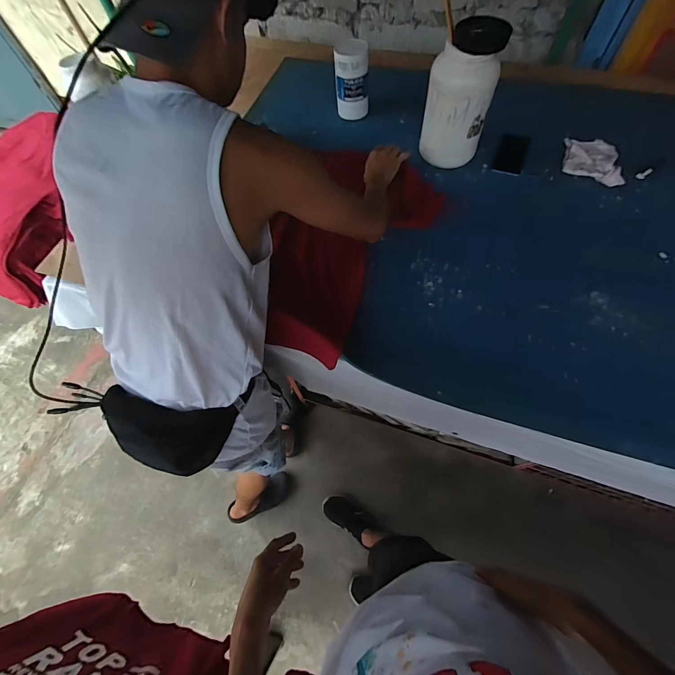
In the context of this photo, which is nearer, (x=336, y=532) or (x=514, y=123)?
(x=514, y=123)

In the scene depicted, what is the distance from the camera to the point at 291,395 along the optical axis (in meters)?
1.444

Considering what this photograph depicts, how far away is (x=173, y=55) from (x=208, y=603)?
5.310 ft

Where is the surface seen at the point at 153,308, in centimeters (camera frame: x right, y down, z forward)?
(-25.9, -4.1, 47.1)

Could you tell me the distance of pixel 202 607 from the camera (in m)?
1.249

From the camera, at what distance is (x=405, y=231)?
79.4cm

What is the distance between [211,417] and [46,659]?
637 millimetres

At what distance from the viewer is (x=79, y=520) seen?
55.73 inches

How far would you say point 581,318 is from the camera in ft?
2.258

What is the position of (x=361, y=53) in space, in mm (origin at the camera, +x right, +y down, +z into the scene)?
(69, -778, 914)

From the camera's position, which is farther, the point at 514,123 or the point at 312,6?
the point at 312,6

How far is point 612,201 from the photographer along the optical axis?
2.690ft

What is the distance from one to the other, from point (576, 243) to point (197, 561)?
1640mm

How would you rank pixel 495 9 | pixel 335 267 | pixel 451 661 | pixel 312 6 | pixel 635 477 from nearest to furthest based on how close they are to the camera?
pixel 451 661
pixel 335 267
pixel 635 477
pixel 495 9
pixel 312 6

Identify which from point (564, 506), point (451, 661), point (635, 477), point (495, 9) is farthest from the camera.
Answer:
point (564, 506)

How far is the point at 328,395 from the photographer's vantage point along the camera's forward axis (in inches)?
56.79

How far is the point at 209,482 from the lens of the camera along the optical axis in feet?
4.797

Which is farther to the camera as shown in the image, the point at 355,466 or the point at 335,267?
the point at 355,466

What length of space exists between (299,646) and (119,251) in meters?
1.400

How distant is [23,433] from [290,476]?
4.360 ft

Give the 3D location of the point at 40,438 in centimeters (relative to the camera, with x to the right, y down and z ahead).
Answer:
(-137.1, 46.6, 154.5)

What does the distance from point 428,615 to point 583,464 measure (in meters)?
1.106

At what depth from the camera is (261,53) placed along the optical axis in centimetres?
123.7
